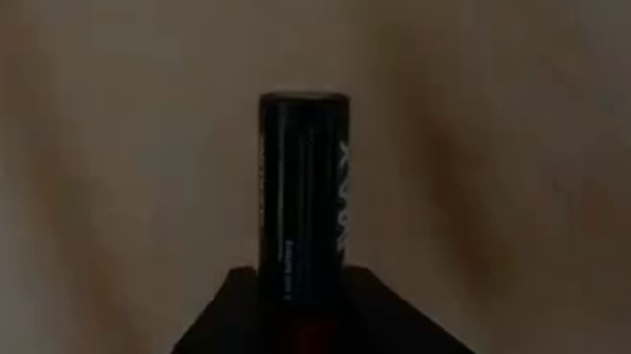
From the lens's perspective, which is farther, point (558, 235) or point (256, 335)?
point (558, 235)

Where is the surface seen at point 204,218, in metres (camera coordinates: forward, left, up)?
(0.136, 0.025, -0.009)

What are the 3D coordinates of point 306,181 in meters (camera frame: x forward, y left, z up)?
(0.092, 0.002, -0.001)

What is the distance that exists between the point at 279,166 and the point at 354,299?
2.2cm

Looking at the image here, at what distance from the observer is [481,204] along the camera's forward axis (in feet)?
0.426

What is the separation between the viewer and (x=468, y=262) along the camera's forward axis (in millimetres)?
132

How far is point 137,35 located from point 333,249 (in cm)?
6.9

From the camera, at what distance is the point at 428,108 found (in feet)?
0.422

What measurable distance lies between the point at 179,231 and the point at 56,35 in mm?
52

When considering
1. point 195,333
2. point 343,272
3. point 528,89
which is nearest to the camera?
point 195,333

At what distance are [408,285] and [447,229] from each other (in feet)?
0.047

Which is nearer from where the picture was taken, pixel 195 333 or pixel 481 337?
pixel 195 333

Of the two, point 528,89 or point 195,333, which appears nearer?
point 195,333

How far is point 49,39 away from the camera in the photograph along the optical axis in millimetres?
135

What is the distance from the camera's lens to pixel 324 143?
0.091 m

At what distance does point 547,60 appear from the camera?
125 millimetres

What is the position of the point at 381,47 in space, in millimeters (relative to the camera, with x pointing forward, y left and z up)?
(128, -13, 26)

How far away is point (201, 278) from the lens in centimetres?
13.8

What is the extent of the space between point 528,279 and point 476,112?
36mm

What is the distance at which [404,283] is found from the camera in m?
0.133

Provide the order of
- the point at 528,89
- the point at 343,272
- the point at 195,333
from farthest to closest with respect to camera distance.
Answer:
the point at 528,89
the point at 343,272
the point at 195,333

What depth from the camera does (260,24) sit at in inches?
5.11

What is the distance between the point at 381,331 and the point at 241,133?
0.065 meters
